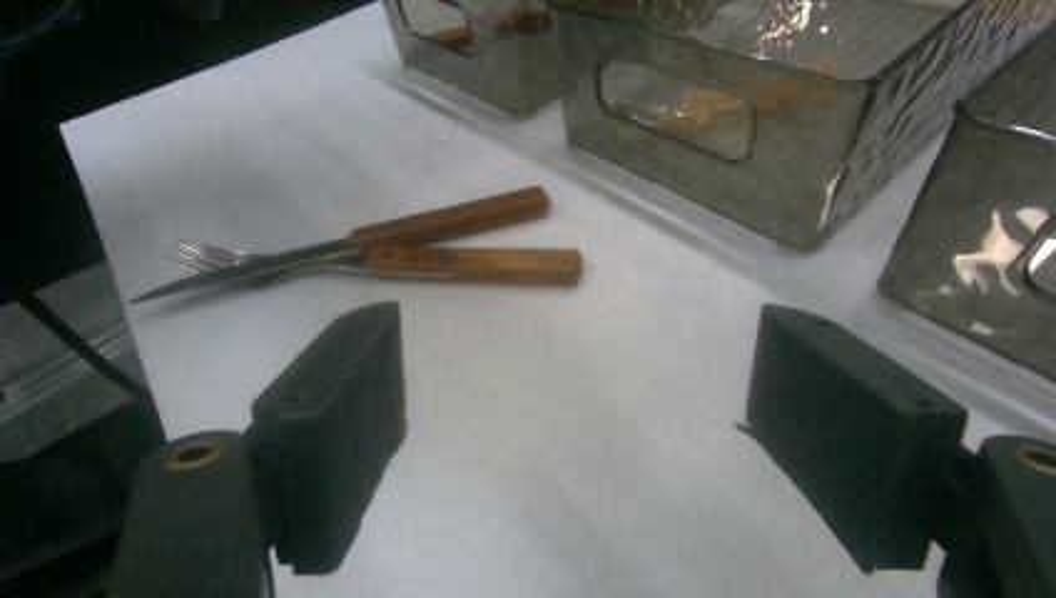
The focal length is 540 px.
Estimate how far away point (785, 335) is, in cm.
8.9
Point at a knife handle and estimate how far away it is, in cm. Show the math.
Position in the image: (506, 208)
Endpoints: (353, 245), (546, 199)
Span in pixels = √((546 - 353)² + (245 - 199)²) = 198 px
Physical span ≈ 9.6 cm
Depth = focal length × physical span / span in pixels = 540 × 9.6 / 198 = 26.2 cm
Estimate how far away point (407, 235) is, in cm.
26.1
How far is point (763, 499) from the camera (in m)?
0.165
